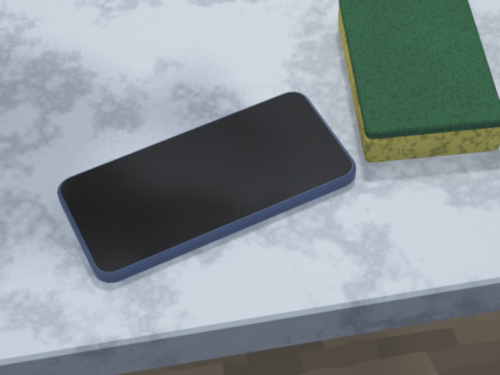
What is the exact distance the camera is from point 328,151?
561 millimetres

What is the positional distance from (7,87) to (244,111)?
0.142 metres

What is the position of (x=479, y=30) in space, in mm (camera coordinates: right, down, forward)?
(134, -92, 625)

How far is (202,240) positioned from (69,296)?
0.071m

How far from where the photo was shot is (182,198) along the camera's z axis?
547 mm

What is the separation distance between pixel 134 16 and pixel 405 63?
174mm

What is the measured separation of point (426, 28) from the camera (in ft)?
1.940

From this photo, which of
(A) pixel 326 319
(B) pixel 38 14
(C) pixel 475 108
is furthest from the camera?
(B) pixel 38 14

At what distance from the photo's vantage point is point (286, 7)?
646 mm

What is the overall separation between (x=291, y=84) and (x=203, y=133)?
0.211 feet

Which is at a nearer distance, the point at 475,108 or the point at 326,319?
the point at 326,319

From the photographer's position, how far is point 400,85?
56.5cm

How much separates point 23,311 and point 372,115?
202 millimetres

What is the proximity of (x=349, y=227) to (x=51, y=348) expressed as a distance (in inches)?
6.23

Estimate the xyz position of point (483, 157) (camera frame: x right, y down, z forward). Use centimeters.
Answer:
(12.4, -1.6, 56.4)

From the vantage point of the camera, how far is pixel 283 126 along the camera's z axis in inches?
22.61

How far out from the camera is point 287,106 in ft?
1.914

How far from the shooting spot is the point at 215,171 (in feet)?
1.828

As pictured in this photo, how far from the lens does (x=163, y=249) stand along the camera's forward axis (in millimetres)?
527

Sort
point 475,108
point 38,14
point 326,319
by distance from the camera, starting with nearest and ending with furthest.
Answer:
point 326,319, point 475,108, point 38,14

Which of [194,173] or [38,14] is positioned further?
[38,14]

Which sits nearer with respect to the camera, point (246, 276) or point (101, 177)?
point (246, 276)

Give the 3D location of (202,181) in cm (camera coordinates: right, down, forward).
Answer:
(-2.4, -0.3, 55.3)
